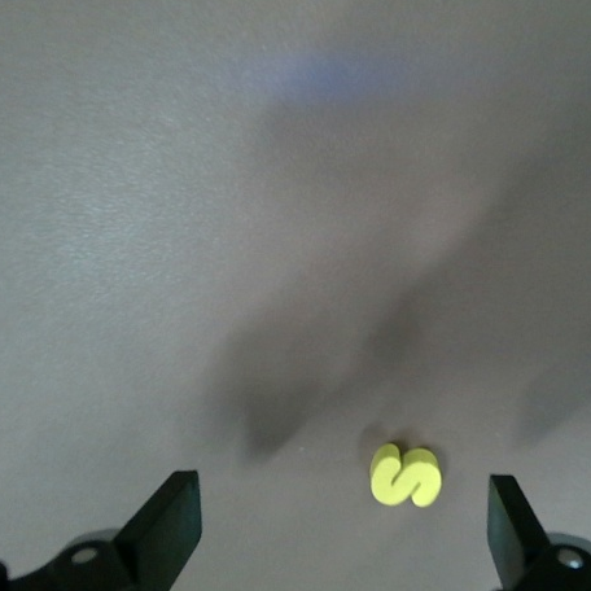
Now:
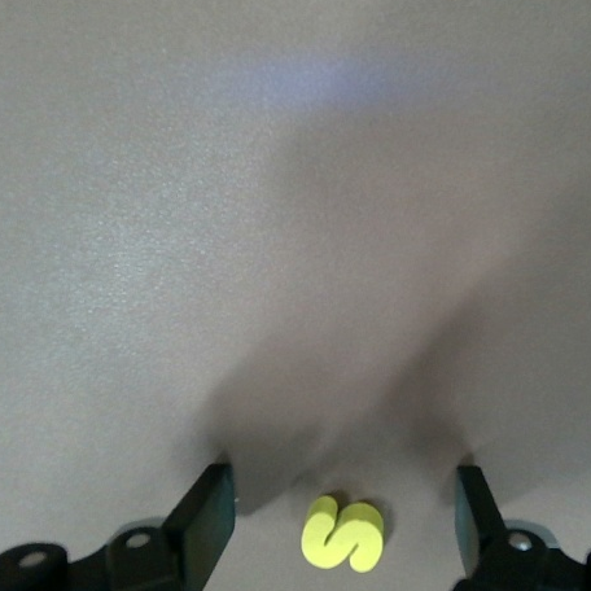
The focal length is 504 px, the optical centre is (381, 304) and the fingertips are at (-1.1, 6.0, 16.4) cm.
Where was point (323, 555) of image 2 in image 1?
[390, 494]
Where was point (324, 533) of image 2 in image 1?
[391, 475]
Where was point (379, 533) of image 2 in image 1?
[437, 472]
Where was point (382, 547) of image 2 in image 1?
[441, 483]
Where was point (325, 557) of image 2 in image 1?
[392, 496]
